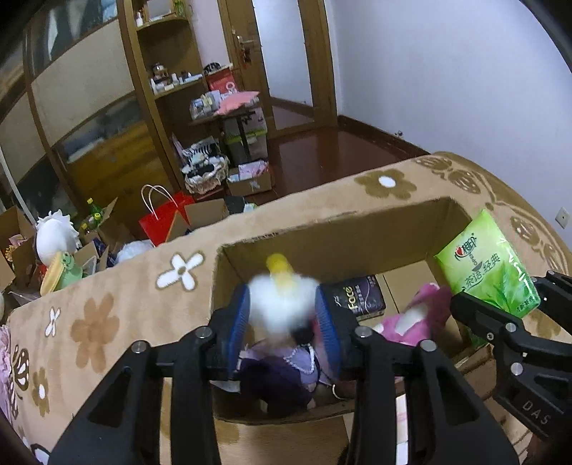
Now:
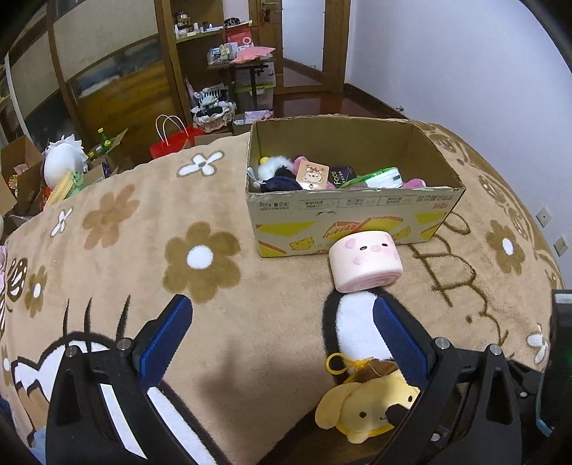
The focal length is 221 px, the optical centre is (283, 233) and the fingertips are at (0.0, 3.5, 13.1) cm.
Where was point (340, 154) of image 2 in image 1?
[356, 259]
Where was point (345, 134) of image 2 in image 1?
[360, 237]
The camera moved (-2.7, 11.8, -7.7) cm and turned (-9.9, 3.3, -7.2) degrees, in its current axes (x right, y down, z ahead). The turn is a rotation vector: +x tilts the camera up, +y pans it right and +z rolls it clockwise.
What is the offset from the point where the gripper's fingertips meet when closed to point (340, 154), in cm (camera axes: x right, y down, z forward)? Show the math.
In image 1: (356, 259)
Lens distortion: too large to triangulate
Depth ≈ 31.0 cm
Right of the camera ≈ 8.6 cm
Down from the camera ≈ -11.9 cm
From the fingertips = (right, down, depth) − fingertips = (8.6, -11.9, 31.0) − (0.0, 3.5, 13.1) = (8.6, -15.4, 17.9) cm
Between the fingers? no
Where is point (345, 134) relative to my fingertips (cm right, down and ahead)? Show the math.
In image 1: (360, 237)
Lens distortion: too large to triangulate
Depth ≈ 28.3 cm
Right of the camera ≈ 8.9 cm
Down from the camera ≈ -14.1 cm
From the fingertips = (right, down, depth) − fingertips = (8.9, -14.1, 28.3) − (0.0, 3.5, 13.1) = (8.9, -17.6, 15.2) cm
Between the fingers? no
